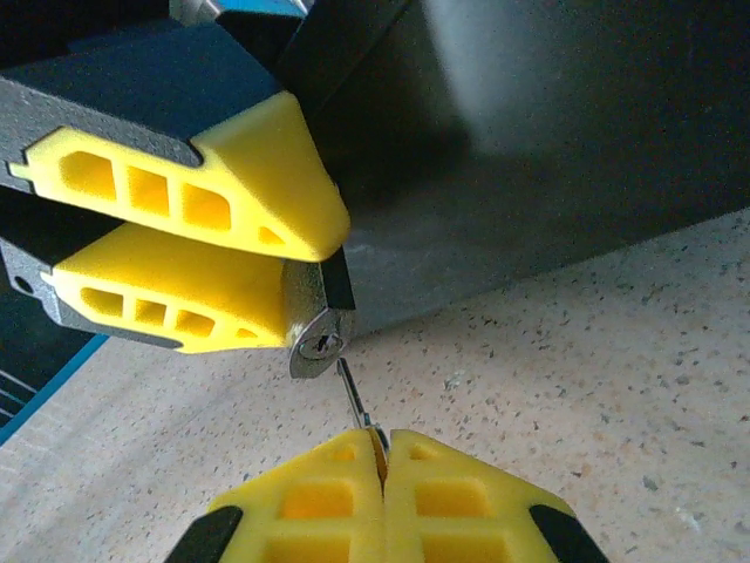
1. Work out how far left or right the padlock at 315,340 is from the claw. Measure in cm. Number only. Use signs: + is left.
1.6
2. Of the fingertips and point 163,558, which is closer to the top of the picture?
the fingertips
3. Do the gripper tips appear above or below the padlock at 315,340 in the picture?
below
